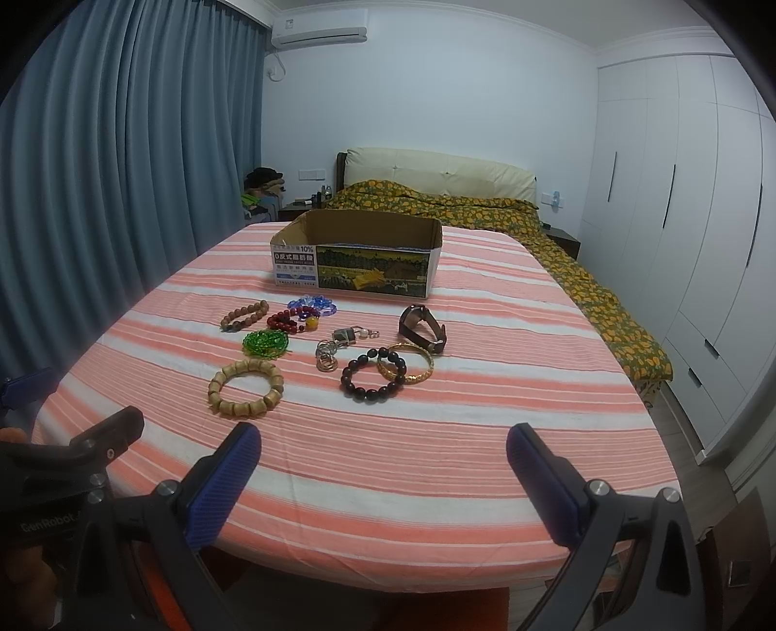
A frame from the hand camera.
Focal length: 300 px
> check: width of the black watch < 4 cm? Answer yes or no.
no
> The black watch or the patterned cover near [637, 351], which one's closer?
The black watch is nearer.
> depth of the striped cloth
Looks like 22.0 cm.
